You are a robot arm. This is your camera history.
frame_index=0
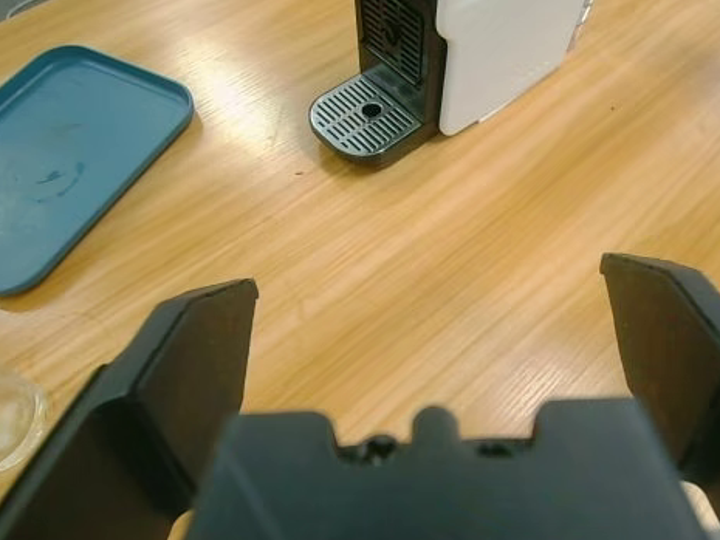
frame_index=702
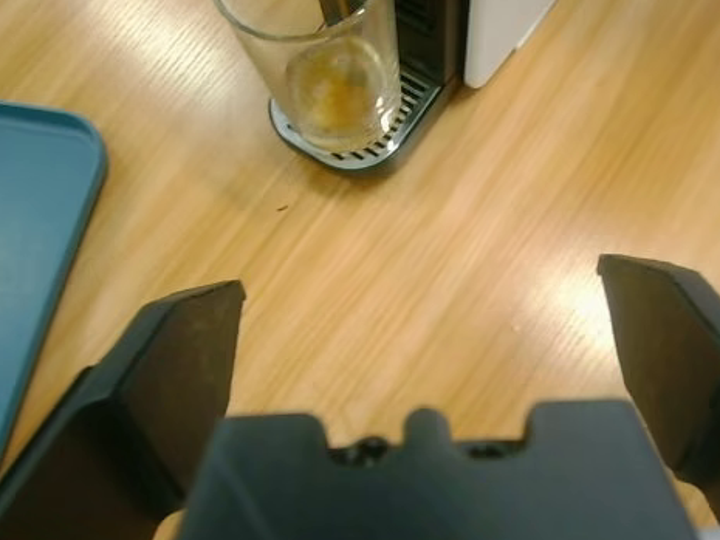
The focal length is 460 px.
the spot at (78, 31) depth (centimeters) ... 35.3
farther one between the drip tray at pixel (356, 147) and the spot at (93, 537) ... drip tray at pixel (356, 147)
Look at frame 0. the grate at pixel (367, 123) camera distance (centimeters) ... 41.7
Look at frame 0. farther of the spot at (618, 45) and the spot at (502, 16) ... spot at (618, 45)
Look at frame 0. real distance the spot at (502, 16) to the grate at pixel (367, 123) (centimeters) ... 13.4
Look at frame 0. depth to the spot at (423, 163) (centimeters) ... 42.5
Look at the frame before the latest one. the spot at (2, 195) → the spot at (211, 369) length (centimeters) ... 41.7
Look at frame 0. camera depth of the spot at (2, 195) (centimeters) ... 41.9
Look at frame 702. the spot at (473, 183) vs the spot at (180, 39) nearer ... spot at (473, 183)
